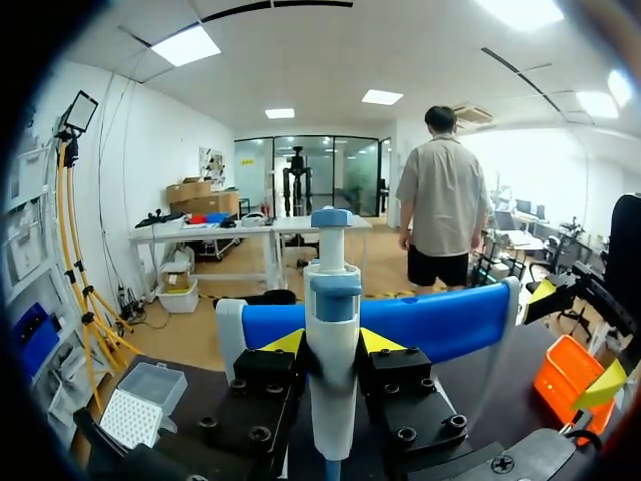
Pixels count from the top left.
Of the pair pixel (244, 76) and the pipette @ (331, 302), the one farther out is pixel (244, 76).
